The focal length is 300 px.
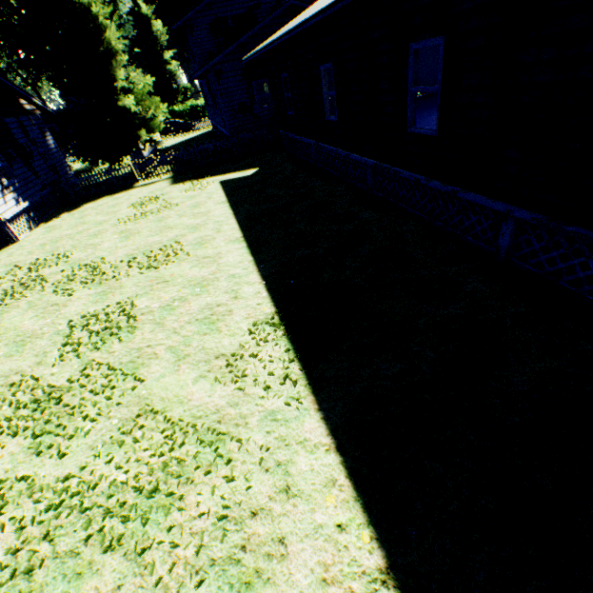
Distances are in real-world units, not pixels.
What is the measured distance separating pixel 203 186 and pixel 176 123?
102ft

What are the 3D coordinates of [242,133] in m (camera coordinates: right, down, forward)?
(-3.54, -10.45, 19.61)

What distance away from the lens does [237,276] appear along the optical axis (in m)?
7.20

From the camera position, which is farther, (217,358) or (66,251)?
(66,251)

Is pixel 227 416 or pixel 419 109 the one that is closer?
pixel 227 416

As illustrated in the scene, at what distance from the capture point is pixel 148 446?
4.02m

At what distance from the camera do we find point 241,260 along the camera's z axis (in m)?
7.83

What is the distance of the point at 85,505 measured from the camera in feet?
11.6

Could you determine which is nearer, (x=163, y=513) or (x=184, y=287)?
(x=163, y=513)

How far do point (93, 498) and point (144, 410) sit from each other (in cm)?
113

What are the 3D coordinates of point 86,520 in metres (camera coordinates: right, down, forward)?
(-2.38, 2.52, 3.38)

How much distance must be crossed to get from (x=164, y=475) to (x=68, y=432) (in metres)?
1.95

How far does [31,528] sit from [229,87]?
835 inches

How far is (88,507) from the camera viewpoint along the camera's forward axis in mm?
3494

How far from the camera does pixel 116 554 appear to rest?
3098 mm

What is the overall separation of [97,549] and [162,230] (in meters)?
9.50

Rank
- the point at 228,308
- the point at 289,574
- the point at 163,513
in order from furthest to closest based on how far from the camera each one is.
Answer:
the point at 228,308 > the point at 163,513 > the point at 289,574

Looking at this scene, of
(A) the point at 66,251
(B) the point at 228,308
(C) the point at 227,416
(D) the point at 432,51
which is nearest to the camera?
(C) the point at 227,416

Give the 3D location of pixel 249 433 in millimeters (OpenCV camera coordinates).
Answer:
(-611, 1772, 3912)

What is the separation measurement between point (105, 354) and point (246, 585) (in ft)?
15.3

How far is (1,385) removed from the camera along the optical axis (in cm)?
561

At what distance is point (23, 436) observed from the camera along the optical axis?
454cm

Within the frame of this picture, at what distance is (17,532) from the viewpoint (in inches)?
135
